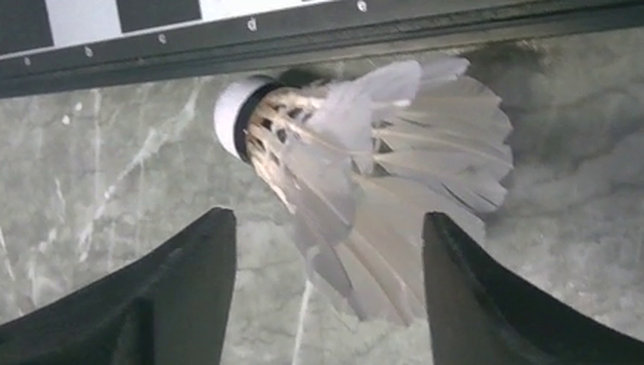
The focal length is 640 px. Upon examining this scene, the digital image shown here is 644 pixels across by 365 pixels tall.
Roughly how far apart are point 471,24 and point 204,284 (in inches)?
3.23

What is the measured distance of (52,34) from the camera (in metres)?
0.226

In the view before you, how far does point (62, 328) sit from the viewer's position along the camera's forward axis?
0.081 m

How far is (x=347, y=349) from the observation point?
214 mm

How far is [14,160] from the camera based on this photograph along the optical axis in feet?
0.962

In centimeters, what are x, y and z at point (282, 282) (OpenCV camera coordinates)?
(-1.3, 3.4, 22.3)

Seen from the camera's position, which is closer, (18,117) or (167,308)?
(167,308)

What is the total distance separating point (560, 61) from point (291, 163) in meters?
0.071

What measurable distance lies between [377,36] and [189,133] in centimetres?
9.6

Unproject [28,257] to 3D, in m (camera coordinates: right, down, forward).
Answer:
(-0.136, 0.035, 0.306)

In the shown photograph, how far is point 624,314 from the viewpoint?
162mm

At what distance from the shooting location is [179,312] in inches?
4.05

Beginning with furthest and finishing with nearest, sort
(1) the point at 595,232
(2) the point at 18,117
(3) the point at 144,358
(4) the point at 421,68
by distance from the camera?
1. (2) the point at 18,117
2. (1) the point at 595,232
3. (4) the point at 421,68
4. (3) the point at 144,358

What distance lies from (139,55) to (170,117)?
33mm

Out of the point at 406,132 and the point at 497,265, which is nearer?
the point at 497,265

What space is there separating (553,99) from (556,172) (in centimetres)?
1.9

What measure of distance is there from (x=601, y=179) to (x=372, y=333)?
0.088 metres

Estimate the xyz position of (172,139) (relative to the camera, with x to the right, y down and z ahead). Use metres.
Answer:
(-0.054, -0.016, 0.235)

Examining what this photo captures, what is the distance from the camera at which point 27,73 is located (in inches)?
9.42

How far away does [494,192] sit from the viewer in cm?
17.1

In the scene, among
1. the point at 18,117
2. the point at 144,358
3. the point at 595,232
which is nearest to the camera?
the point at 144,358

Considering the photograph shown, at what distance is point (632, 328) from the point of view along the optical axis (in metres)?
0.162

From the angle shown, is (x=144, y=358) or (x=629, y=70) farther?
(x=629, y=70)
